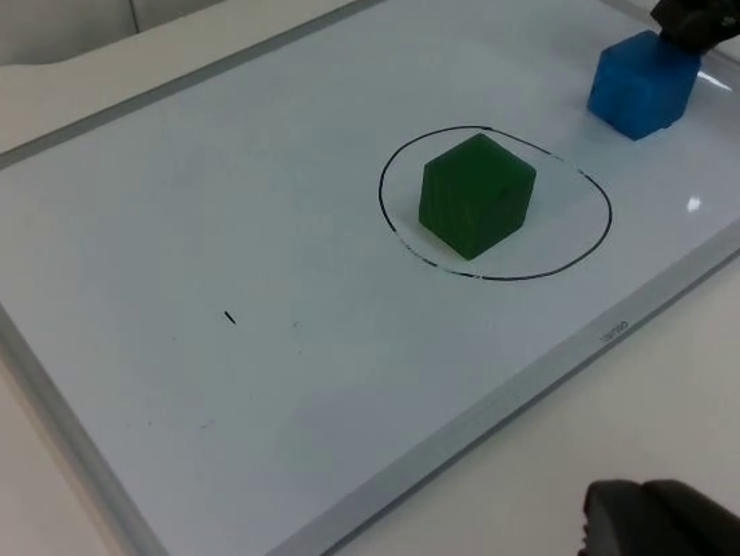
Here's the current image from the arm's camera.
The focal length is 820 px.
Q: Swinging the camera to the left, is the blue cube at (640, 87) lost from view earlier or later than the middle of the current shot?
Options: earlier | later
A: earlier
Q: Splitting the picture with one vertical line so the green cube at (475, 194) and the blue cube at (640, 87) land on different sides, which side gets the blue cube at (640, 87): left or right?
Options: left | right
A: right
